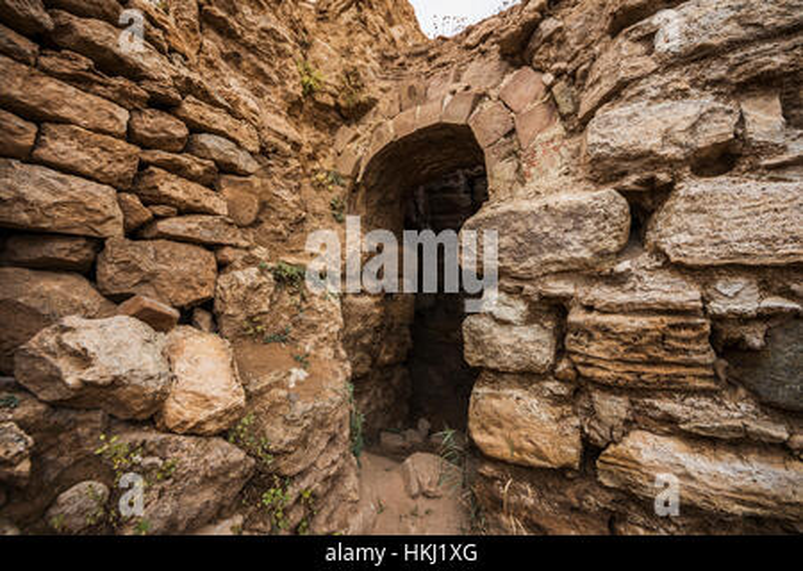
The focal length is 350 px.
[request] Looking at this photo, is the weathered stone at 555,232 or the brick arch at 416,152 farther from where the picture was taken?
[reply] brick arch
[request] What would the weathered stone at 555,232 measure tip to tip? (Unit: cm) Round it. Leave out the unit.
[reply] 55
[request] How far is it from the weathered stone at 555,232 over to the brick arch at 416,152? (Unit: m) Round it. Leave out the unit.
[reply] 1.00
